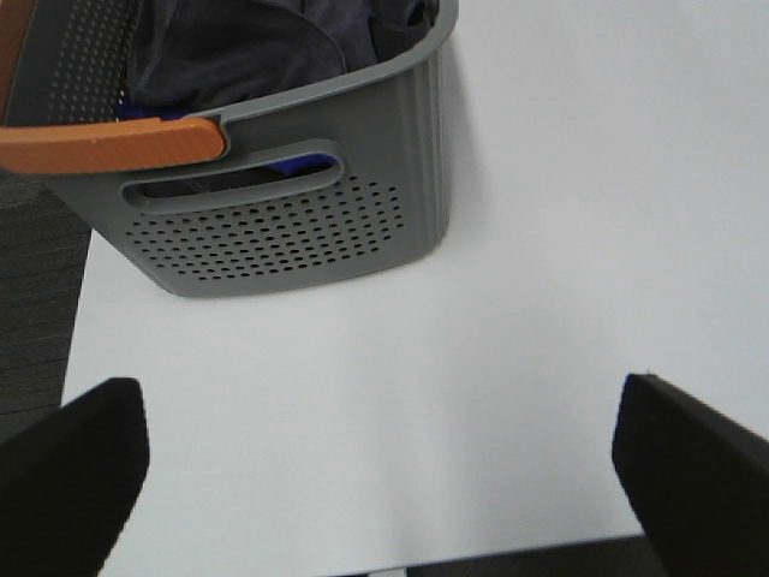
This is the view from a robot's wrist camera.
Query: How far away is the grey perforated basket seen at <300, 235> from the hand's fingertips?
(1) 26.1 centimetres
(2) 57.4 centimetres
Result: 1
